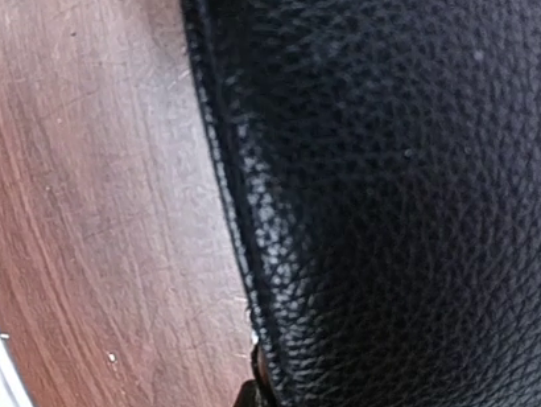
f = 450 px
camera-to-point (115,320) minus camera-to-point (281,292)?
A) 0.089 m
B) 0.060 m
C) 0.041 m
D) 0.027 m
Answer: C
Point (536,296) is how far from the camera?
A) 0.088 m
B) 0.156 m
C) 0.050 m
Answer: A
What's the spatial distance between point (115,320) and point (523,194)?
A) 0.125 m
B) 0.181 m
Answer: A
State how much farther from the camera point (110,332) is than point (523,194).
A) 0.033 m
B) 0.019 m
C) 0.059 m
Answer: C
